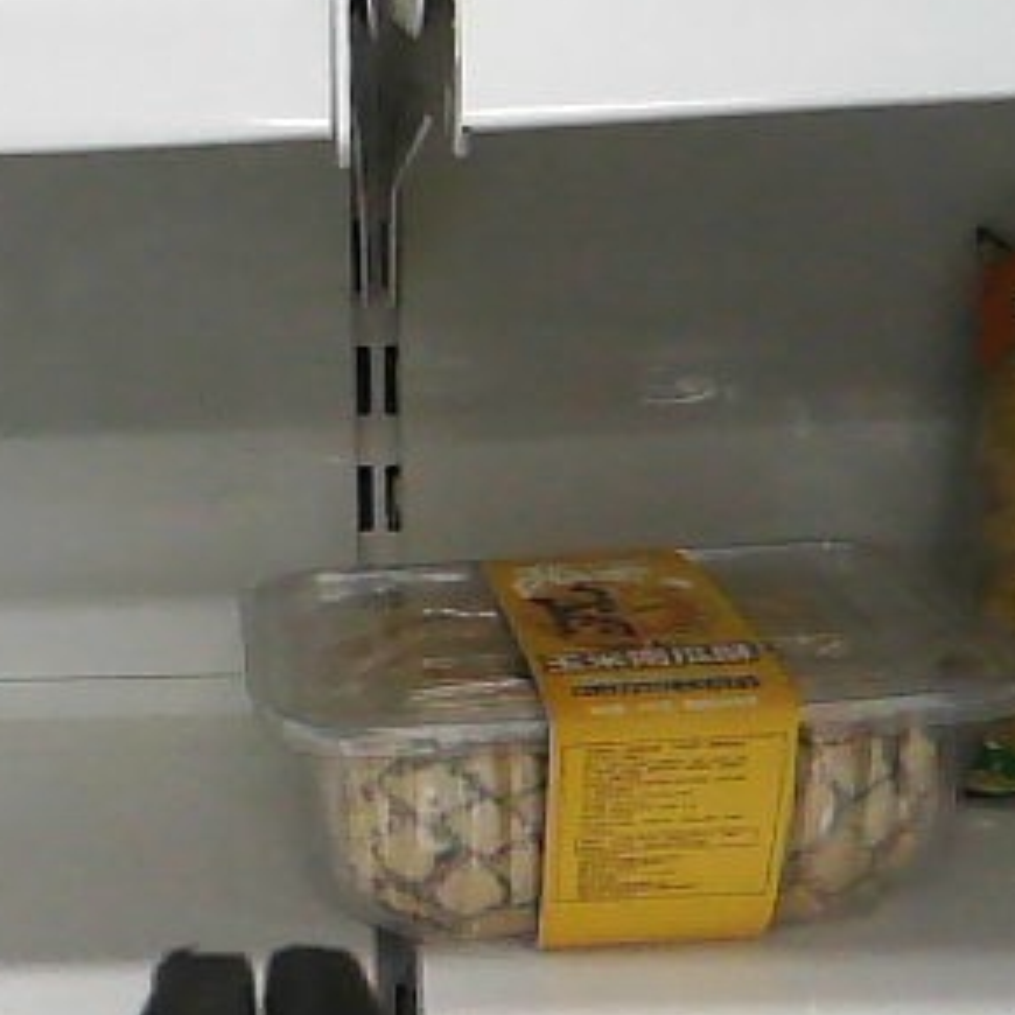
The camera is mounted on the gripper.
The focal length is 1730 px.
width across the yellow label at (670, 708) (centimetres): 7.2
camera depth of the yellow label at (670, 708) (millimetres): 507
